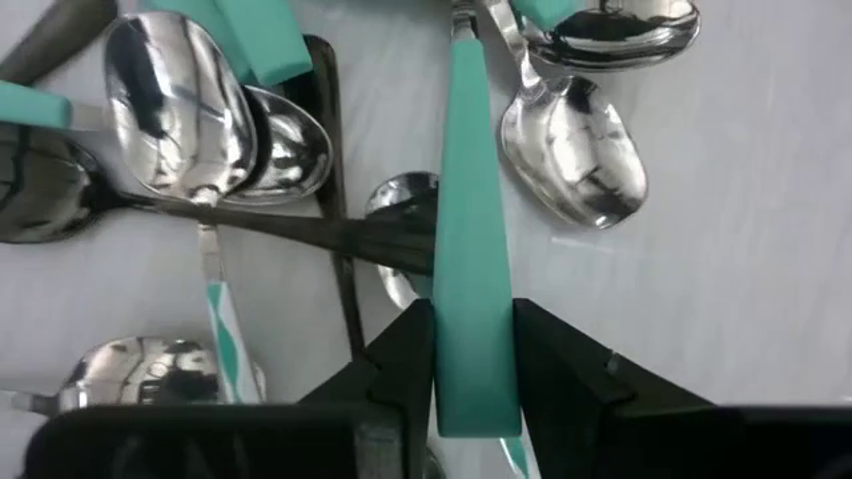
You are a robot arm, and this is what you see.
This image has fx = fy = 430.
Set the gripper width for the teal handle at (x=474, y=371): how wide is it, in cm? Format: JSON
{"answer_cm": 1.6}
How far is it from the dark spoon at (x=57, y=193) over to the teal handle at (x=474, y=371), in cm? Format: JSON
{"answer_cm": 14.0}
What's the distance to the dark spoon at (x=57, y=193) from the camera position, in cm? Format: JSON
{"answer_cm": 13.4}
